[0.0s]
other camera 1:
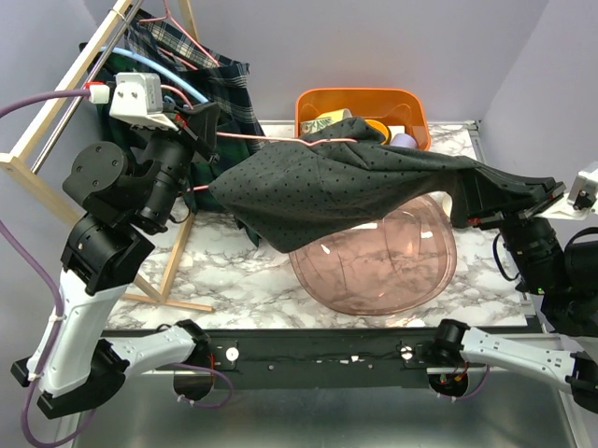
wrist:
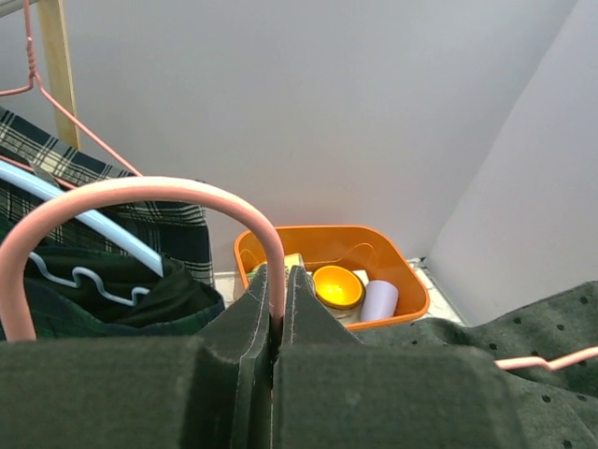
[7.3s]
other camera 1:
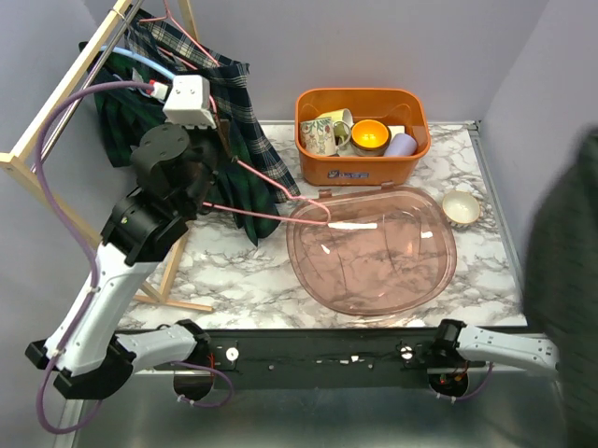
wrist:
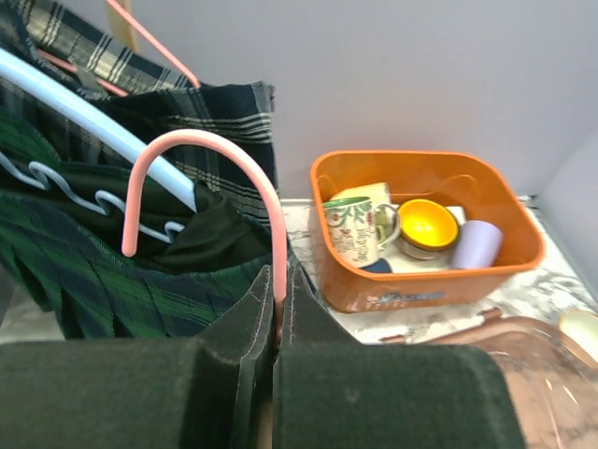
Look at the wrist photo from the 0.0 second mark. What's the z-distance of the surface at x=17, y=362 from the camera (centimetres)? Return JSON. {"estimate_cm": 3.3}
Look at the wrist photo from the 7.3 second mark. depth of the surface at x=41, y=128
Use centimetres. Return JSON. {"estimate_cm": 26.0}
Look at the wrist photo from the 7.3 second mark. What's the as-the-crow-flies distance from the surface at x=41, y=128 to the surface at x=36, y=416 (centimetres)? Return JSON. {"estimate_cm": 29.7}
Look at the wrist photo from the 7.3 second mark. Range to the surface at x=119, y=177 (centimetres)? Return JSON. {"estimate_cm": 21.6}
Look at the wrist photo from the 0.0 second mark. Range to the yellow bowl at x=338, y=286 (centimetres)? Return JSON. {"estimate_cm": 84.3}
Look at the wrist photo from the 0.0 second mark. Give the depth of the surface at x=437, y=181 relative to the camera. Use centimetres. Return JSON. {"estimate_cm": 95.6}
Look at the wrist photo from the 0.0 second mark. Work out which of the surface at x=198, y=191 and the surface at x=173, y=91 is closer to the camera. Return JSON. {"estimate": "surface at x=198, y=191"}
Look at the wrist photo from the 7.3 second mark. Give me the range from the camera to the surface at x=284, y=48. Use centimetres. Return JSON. {"estimate_cm": 57.4}
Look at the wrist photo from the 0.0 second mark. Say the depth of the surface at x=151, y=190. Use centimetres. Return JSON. {"estimate_cm": 7.5}
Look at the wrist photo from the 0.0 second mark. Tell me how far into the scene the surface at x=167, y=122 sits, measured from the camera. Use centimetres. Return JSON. {"estimate_cm": 63.7}
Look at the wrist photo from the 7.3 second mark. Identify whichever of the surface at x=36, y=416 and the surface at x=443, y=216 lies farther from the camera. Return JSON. {"estimate": "surface at x=443, y=216"}
